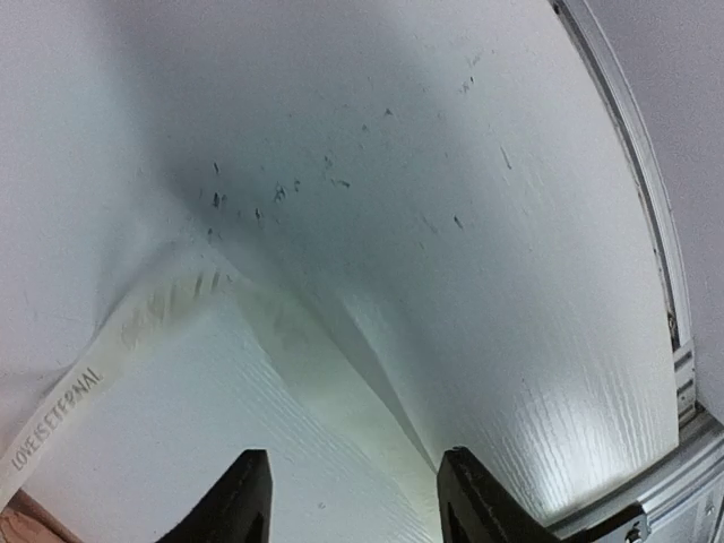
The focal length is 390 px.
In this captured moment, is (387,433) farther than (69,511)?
No

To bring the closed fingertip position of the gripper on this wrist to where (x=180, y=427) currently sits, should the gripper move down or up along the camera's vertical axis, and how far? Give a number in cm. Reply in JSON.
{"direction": "down", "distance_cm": 3.3}

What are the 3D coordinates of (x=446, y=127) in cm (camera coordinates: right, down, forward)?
(3.4, -5.4, 13.5)

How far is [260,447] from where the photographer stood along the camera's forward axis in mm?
189

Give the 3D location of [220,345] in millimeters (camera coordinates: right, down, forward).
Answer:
(-60, 33, 167)

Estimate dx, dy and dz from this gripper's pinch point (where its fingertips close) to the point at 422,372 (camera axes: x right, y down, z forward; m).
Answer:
(0.029, -0.006, 0.077)

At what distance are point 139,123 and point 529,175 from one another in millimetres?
158

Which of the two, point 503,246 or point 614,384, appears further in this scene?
point 614,384

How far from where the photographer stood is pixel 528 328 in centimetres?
16.3

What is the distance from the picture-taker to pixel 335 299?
0.16 metres

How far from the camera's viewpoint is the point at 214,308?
161mm

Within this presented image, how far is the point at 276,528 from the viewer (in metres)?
0.22

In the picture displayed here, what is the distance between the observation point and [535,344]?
0.17 m

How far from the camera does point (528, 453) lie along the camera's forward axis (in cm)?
19.0

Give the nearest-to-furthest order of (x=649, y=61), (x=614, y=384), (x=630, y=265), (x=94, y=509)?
(x=649, y=61), (x=630, y=265), (x=614, y=384), (x=94, y=509)

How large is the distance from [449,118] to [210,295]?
12.0cm

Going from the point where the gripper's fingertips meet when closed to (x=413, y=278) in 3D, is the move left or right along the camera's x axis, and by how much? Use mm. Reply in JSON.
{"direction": "right", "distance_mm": 22}

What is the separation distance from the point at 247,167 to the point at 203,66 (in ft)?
0.15

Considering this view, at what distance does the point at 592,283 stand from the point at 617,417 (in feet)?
0.32

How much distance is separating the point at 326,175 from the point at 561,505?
26.1cm

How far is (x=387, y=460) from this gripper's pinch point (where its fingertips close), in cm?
11.0

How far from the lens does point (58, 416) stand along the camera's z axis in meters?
0.19

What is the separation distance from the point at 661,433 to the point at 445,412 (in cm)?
17.0

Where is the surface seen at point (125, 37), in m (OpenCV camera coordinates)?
(-0.094, -0.096, 0.121)

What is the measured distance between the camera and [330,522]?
21.2cm

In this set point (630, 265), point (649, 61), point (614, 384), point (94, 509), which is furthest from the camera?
point (94, 509)

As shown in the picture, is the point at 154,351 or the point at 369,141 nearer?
the point at 369,141
